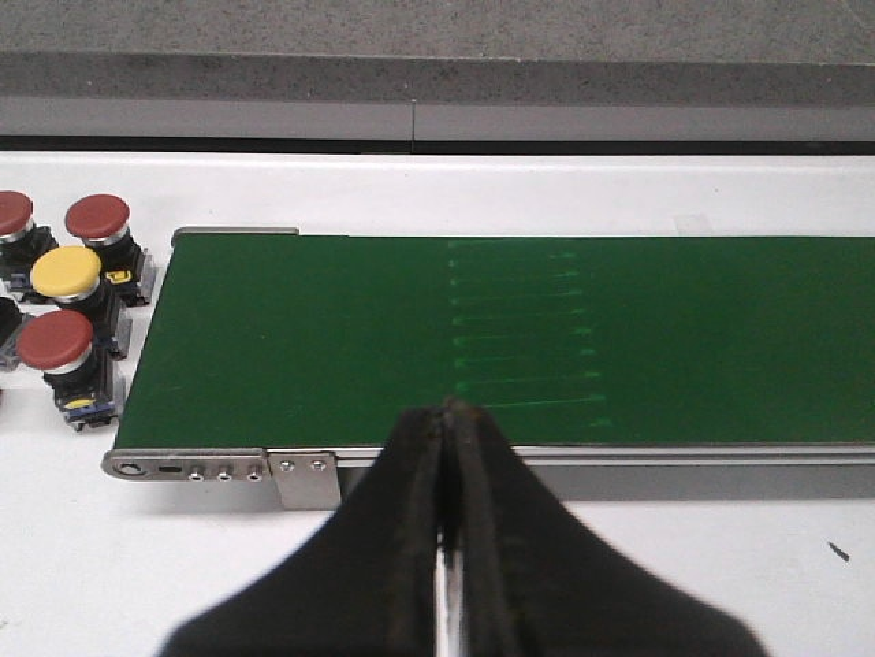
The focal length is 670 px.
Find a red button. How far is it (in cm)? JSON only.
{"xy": [96, 218], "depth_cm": 42.2}
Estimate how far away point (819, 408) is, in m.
0.36
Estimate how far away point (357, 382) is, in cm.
36.1
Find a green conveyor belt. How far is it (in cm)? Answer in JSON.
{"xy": [290, 341], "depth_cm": 37.7}
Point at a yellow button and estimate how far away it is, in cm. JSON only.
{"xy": [64, 273], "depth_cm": 39.3}
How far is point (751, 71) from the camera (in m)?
0.53
